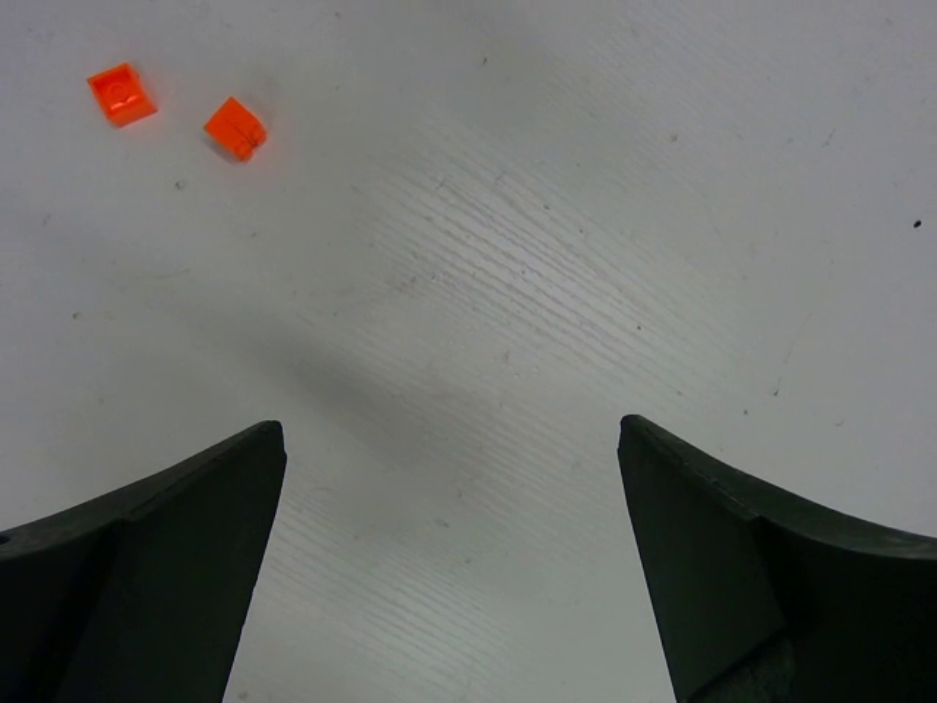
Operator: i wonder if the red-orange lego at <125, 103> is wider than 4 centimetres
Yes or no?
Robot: No.
